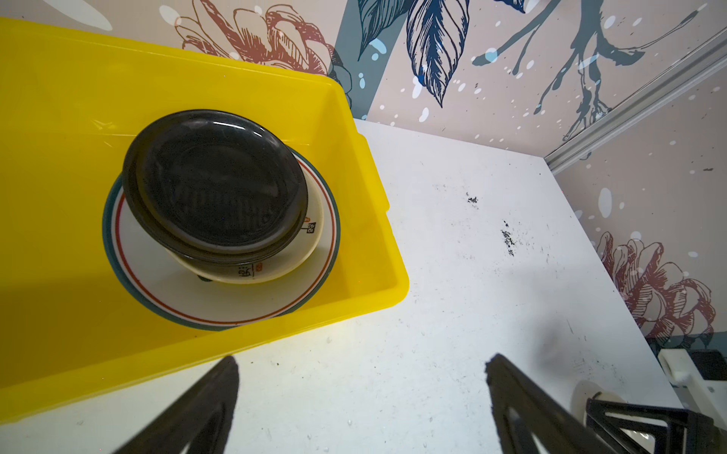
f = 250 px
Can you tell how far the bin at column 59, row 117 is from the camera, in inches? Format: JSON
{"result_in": 9.3}
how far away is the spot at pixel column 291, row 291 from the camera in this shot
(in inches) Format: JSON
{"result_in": 9.4}
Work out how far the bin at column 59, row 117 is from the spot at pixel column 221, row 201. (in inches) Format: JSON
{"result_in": 6.9}
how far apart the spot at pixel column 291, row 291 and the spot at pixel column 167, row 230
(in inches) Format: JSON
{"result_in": 4.2}
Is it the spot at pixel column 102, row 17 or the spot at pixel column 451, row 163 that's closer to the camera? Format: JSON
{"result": "spot at pixel column 102, row 17"}
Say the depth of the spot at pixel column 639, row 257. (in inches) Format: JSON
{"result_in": 21.7}
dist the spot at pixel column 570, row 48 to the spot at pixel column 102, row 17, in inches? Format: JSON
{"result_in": 25.9}
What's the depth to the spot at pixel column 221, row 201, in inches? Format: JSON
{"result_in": 8.8}
